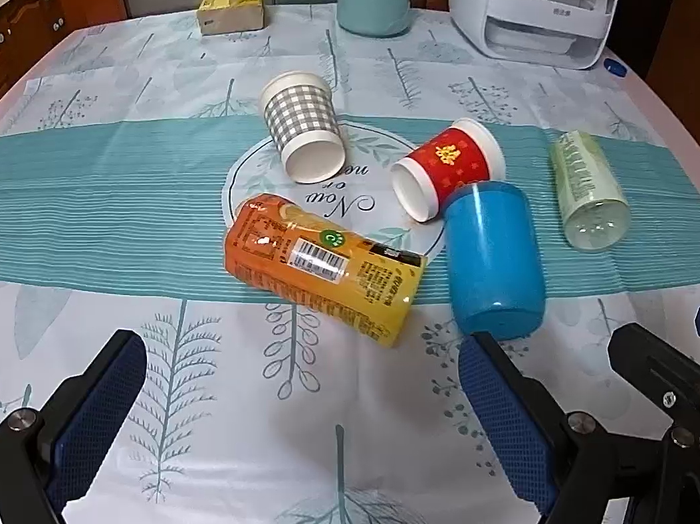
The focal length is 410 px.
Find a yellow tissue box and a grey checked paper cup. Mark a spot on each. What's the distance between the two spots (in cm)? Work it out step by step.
Yellow tissue box: pixel (229, 6), depth: about 56.1 cm
Grey checked paper cup: pixel (303, 125), depth: about 33.1 cm
Offset in the image plane: about 27.7 cm
Depth offset = 56.1 - 33.1 = 23.0 cm
Distance = sqrt(offset in the image plane^2 + depth offset^2) = sqrt(27.7^2 + 23.0^2) = 36.0 cm
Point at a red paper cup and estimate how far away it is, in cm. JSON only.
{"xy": [445, 168], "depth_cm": 29.5}
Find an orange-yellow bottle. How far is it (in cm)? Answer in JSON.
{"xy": [323, 269], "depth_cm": 24.0}
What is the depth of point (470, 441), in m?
0.21
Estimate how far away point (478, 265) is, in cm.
24.6
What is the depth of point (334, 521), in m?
0.19
